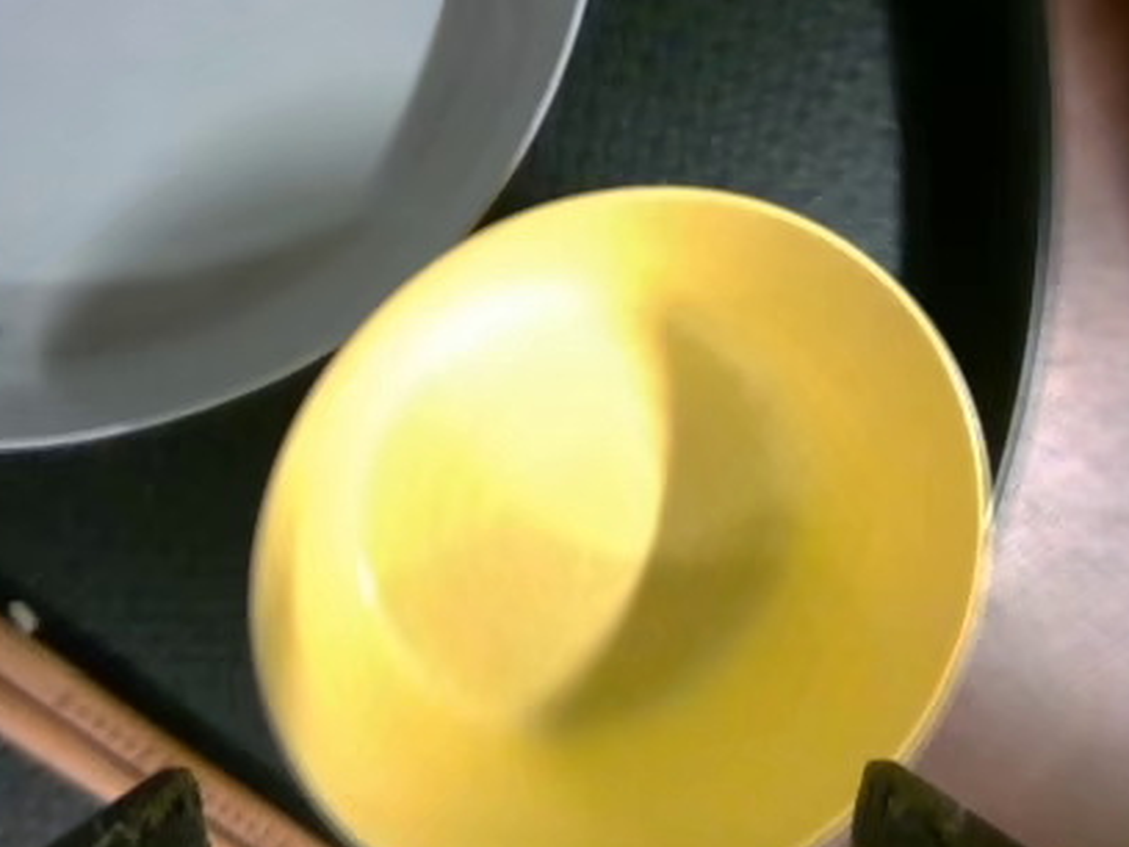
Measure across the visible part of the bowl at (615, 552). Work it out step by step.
Physical size ≈ 11.8 cm
Opposite edges: (250, 590), (980, 590)
Size in the image = 980 − 250 = 730 px
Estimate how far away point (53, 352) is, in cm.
15.0
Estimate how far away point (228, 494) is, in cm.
16.8
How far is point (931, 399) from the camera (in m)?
0.146
